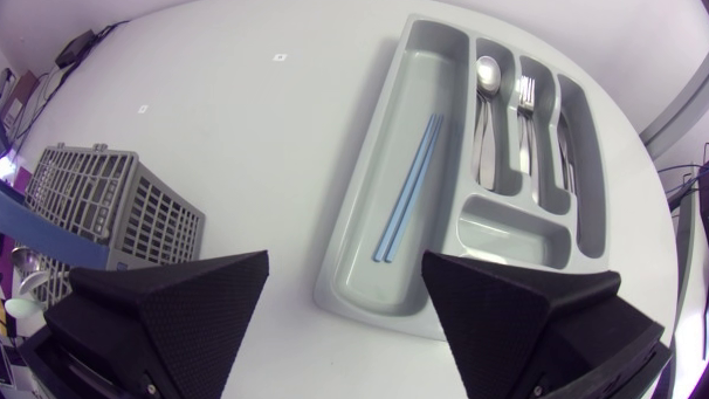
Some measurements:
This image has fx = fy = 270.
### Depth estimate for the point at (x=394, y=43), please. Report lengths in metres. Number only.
0.341

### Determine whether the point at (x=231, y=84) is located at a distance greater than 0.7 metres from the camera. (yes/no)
no

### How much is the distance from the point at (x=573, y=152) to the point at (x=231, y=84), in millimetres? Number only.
479

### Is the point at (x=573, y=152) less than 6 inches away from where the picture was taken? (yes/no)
no

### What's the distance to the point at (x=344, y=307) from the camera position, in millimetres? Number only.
182

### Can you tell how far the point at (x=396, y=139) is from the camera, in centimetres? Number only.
27.2

